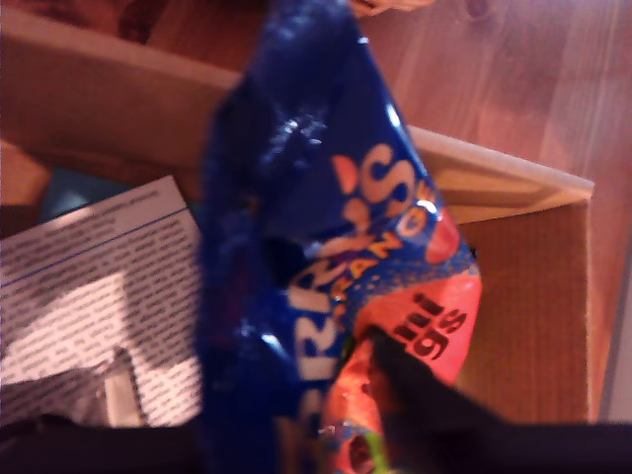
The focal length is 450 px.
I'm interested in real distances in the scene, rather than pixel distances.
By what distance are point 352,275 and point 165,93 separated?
0.058 meters

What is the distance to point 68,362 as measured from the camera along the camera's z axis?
128mm

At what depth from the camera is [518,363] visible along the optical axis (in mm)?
173

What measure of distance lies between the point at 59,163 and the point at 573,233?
0.167 metres

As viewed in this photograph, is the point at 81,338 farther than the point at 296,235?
Yes

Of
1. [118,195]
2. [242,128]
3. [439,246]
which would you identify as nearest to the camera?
[242,128]

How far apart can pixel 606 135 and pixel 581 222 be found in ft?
0.514

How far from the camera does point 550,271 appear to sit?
16.1 cm

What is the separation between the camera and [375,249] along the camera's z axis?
4.23 inches

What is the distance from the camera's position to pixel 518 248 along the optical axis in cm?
16.9

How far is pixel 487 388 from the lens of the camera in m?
0.185

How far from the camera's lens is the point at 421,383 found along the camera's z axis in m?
0.094

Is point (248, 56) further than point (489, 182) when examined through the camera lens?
Yes

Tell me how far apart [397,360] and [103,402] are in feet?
0.289

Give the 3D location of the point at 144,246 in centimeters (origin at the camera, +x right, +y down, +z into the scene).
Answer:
(-5.7, 0.1, 14.3)

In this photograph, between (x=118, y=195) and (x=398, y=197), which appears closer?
(x=398, y=197)

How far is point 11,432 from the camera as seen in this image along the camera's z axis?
0.119m

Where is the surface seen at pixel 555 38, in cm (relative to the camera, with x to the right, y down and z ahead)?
(13.2, -11.6, 25.5)

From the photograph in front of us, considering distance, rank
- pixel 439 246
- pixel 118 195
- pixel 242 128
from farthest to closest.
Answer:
1. pixel 118 195
2. pixel 439 246
3. pixel 242 128

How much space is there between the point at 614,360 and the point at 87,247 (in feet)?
0.898

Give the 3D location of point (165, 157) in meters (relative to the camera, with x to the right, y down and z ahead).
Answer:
(-0.046, -0.025, 0.131)

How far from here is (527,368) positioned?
0.170 m
